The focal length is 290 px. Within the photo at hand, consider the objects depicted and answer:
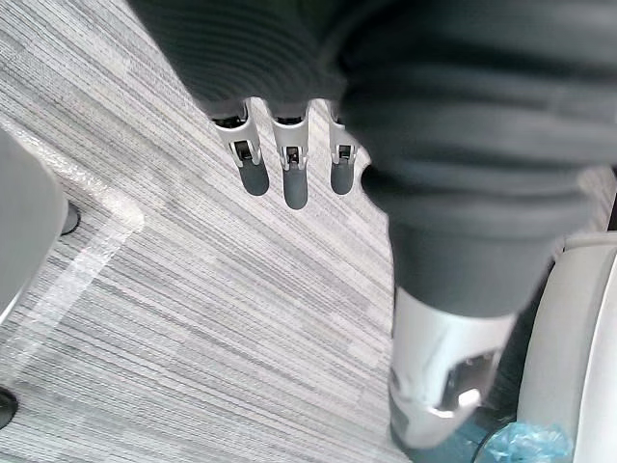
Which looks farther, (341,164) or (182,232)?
(182,232)

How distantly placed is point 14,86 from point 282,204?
1.396 ft

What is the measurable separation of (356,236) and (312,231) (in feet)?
0.395

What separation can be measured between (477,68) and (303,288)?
0.604 m

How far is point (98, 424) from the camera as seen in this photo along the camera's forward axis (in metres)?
0.458

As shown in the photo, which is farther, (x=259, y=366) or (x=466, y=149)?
(x=259, y=366)

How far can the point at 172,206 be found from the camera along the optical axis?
0.498 meters

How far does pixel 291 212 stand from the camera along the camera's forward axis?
0.608 m

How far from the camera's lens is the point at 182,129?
1.634ft

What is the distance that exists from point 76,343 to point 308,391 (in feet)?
1.455

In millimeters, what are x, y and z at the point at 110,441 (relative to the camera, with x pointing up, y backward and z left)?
(-326, -466, 334)

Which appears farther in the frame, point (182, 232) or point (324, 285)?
point (324, 285)

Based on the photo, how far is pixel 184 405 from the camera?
1.709ft

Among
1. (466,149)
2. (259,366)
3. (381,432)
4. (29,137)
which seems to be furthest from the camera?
(381,432)

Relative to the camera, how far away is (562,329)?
2.446ft

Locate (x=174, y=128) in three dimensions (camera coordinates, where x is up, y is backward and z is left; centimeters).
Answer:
(18.8, -49.3, 24.1)

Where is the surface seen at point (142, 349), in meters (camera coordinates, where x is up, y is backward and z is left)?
(-0.184, -0.486, 0.293)

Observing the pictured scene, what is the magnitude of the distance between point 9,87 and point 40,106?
4.1 centimetres

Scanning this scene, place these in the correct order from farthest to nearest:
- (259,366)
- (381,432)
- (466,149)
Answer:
(381,432)
(259,366)
(466,149)

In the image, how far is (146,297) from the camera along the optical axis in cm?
48.6

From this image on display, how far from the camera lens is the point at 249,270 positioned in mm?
569

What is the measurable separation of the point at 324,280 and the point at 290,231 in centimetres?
13.8

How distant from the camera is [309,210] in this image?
62.9 cm
